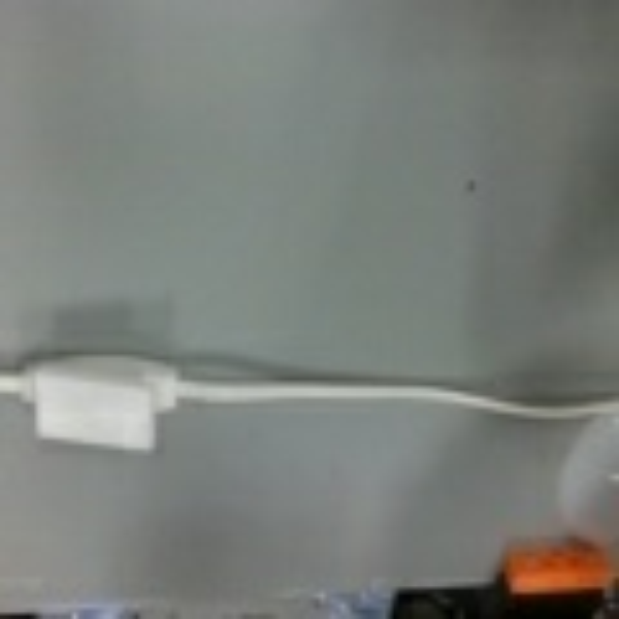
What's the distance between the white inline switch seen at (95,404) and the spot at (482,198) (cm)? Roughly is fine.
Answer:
Roughly 17 cm.
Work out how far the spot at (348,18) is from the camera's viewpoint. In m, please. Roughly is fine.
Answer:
About 0.27 m.
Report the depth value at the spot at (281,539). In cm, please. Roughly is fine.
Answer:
The depth is 39 cm.
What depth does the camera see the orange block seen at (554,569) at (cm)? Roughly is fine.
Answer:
Estimated at 43 cm.
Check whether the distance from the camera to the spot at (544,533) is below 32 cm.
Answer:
no
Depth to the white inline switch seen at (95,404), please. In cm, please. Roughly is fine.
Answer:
Its depth is about 30 cm.
